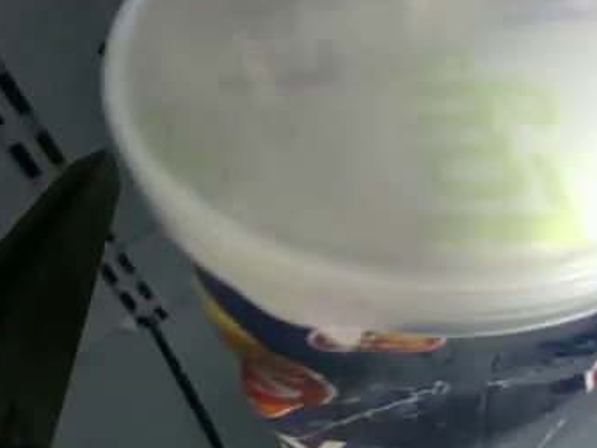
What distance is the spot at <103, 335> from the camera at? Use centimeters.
~26.8 centimeters.
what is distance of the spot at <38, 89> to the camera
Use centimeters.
~19.2 centimeters.
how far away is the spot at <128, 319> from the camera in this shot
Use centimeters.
~26.7 centimeters.
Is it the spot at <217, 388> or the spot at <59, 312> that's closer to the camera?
The spot at <59, 312>.
